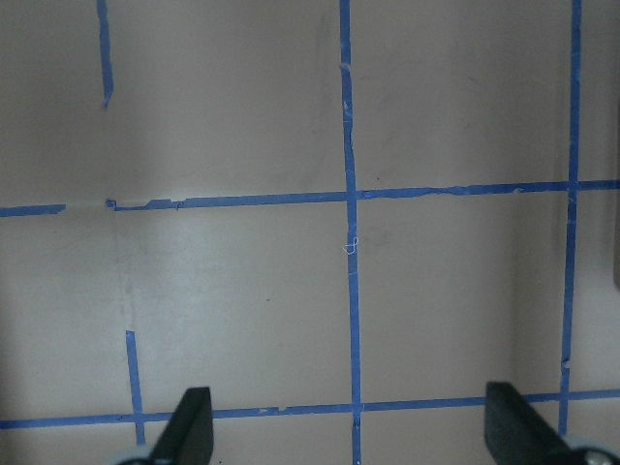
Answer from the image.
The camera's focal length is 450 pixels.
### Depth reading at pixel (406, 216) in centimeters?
Its depth is about 48.1cm.

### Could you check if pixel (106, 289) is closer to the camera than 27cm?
no

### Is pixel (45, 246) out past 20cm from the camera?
yes

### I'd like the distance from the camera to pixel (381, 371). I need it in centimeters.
It's 50.4cm away.

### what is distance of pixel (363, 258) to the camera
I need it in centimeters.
Looks like 48.7cm.

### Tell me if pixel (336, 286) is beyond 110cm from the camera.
no

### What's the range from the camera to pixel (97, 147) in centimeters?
It's 46.5cm away.

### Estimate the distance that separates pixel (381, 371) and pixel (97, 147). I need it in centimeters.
About 38.7cm, straight-line.

